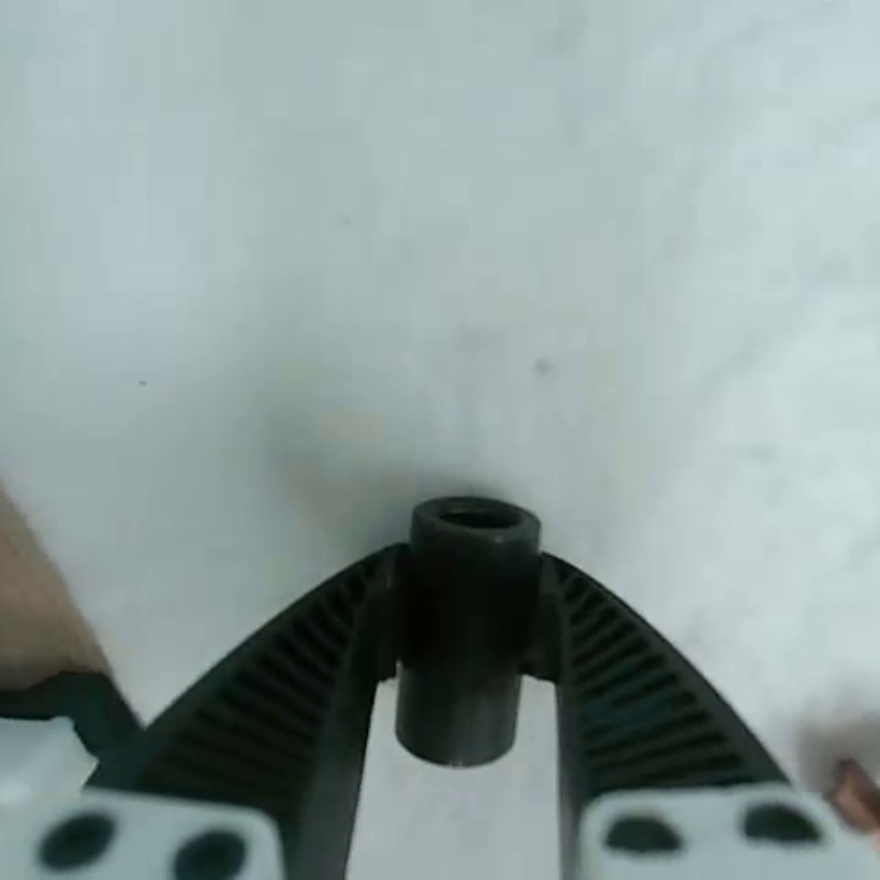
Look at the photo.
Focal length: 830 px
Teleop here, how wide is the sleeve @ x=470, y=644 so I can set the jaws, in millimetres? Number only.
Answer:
19
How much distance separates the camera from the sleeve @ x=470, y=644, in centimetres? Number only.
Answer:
11.6
